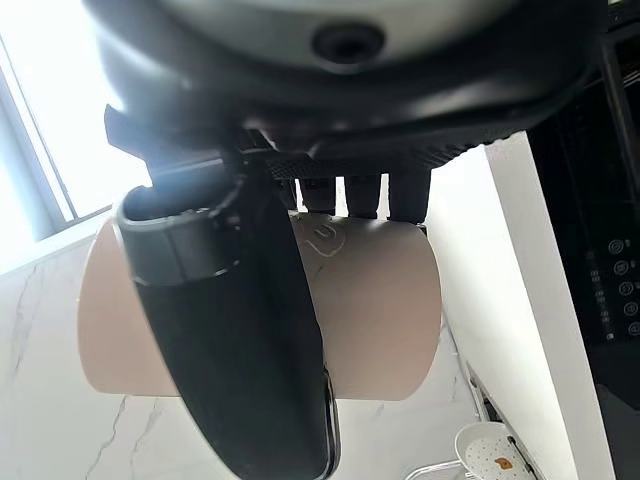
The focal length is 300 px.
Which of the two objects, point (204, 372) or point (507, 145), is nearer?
point (204, 372)

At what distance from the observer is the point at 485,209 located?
1.062 feet

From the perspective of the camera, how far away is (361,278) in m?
0.104

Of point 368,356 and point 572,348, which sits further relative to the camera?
point 572,348

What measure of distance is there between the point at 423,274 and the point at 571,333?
290mm

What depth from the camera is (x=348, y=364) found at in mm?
101

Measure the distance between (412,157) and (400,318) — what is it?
0.055m

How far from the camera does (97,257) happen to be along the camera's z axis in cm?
9.5

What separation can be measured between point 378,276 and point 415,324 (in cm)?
2.1

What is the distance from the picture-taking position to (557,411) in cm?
31.7

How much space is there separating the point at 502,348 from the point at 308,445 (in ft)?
1.507

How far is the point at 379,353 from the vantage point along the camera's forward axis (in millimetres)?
103

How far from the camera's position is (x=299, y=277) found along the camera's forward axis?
0.239 feet

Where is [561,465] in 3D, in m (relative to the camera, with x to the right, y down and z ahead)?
(0.290, 0.257, 0.356)

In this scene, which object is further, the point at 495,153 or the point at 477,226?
the point at 477,226

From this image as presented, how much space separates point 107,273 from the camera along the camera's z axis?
0.096 m

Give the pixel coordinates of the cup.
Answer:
[384, 299]

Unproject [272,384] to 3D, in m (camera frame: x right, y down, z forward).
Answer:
(-0.011, 0.030, 0.067)
